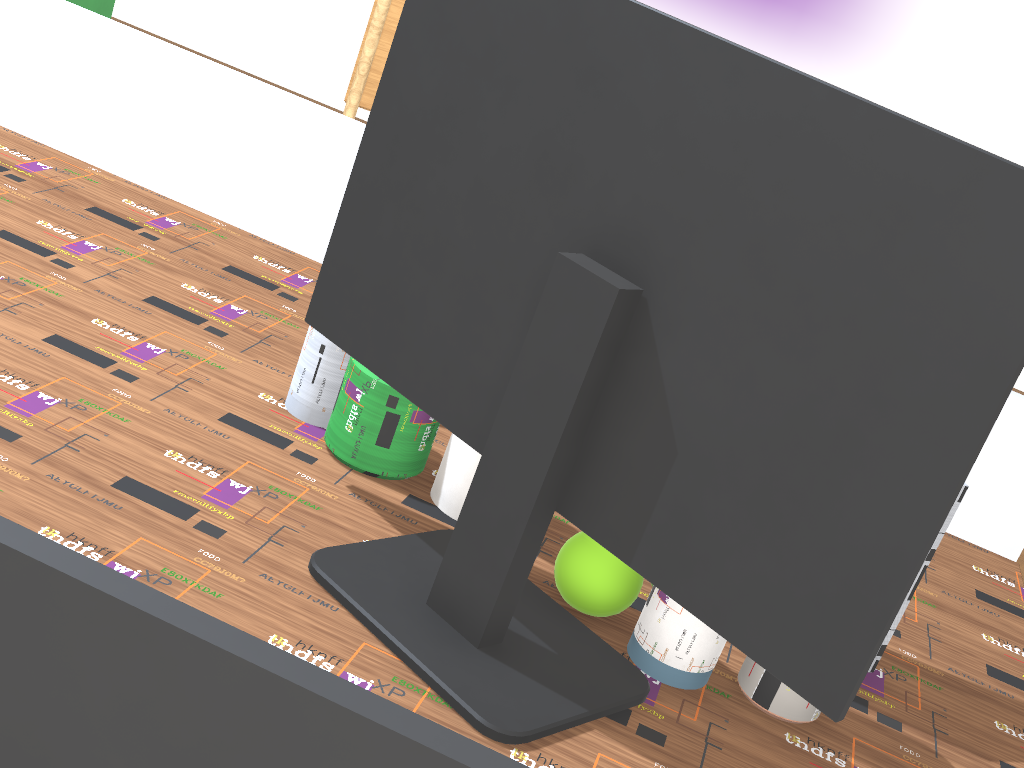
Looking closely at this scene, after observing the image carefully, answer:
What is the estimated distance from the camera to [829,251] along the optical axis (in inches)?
31.16

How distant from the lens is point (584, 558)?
1039 millimetres

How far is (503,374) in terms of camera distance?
0.959 meters

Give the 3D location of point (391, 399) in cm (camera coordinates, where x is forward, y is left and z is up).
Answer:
(112.9, 9.8, -1.3)

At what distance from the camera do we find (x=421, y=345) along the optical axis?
1.012 metres

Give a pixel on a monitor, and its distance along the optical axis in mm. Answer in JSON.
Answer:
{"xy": [662, 344], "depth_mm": 870}

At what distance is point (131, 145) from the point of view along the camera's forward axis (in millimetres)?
1726

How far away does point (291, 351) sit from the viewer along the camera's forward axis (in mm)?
1351

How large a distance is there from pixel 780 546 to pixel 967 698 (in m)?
0.443

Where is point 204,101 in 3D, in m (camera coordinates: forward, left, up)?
(1.686, 0.372, 0.342)

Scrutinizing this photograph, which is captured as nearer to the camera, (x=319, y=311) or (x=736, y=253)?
(x=736, y=253)

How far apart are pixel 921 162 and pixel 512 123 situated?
299 mm

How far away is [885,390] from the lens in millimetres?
771

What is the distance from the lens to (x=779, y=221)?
0.812m

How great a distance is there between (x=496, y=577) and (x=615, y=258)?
227 mm

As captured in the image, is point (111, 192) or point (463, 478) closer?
point (463, 478)

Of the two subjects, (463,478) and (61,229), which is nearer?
(463,478)

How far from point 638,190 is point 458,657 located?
0.329 m
